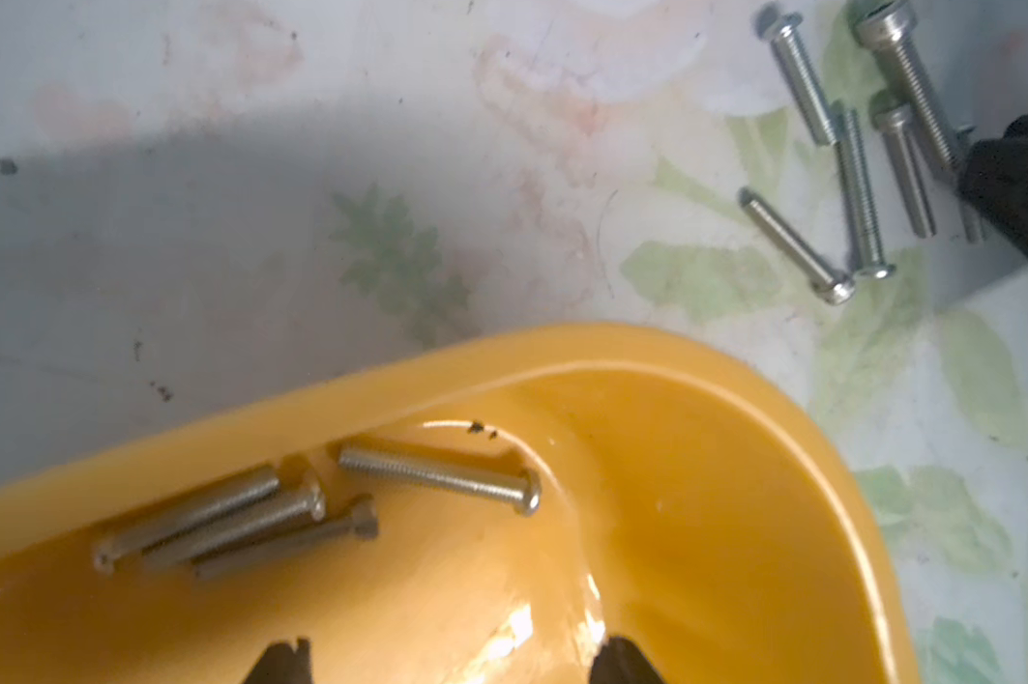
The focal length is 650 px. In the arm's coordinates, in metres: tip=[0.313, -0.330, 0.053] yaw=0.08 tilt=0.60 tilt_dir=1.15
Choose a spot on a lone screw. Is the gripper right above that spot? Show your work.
Lone screw: at (441, 480)
Where the gripper would land: (389, 556)
Gap right in the image ≈ 0.010 m
Gap up in the image ≈ 0.013 m
Image right, in the arm's axes = (cos(yaw), sin(yaw)) = (cos(0.08), sin(0.08)) = (0.997, 0.080)
Image up, in the arm's axes = (-sin(yaw), cos(yaw)) = (-0.080, 0.997)
Move = gap right × image right + gap up × image up = 0.010 × (0.997, 0.080) + 0.013 × (-0.080, 0.997) = (0.009, 0.014) m
New position = tip + move = (0.313, -0.330) + (0.009, 0.014) = (0.322, -0.316) m
Length of the move = √(0.009² + 0.014²) = 0.017 m
Lined up (within 0.02 m)? 0.017 < 0.02, so yes
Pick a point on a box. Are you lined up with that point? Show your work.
Box: at (746, 424)
Where the gripper would land: (389, 556)
Gap right in the image ≈ 0.040 m
Gap up in the image ≈ 0.030 m
Image right, in the arm's axes = (cos(yaw), sin(yaw)) = (cos(0.08), sin(0.08)) = (0.997, 0.080)
Image up, in the arm's axes = (-sin(yaw), cos(yaw)) = (-0.080, 0.997)
Move = gap right × image right + gap up × image up = 0.040 × (0.997, 0.080) + 0.030 × (-0.080, 0.997) = (0.037, 0.033) m
New position = tip + move = (0.313, -0.330) + (0.037, 0.033) = (0.350, -0.297) m
Length of the move = √(0.037² + 0.033²) = 0.050 m
Lined up (within 0.02 m)? 0.050 ≥ 0.02, so no
